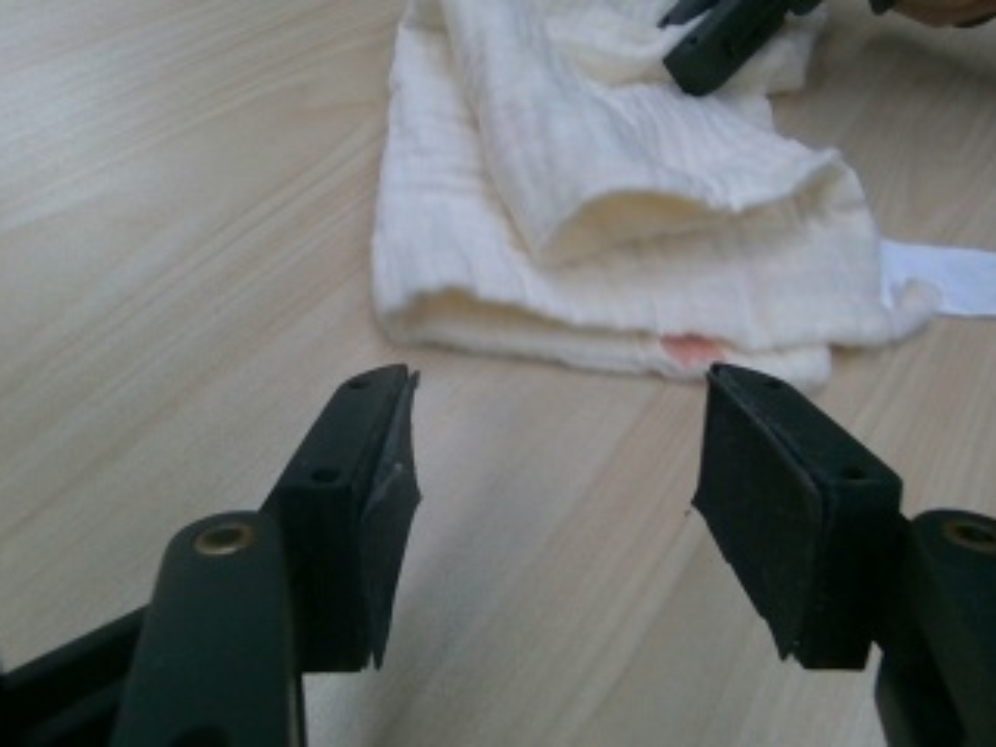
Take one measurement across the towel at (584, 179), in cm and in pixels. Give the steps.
Actual span ≈ 15.3 cm
Endpoints: (385, 162), (866, 205)
Span in pixels = √((866 − 385)² + (205 − 162)²) = 483 px
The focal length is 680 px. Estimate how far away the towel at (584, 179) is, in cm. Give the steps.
Distance from the camera = focal length × actual span / span in pixels = 680 × 15.3 / 483 = 21.5 cm
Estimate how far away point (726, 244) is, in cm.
20.8
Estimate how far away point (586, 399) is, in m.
0.172
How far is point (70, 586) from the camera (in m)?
0.131
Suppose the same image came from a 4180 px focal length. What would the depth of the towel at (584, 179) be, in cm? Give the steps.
Distance from the camera = focal length × actual span / span in pixels = 4180 × 15.3 / 483 = 132.4 cm
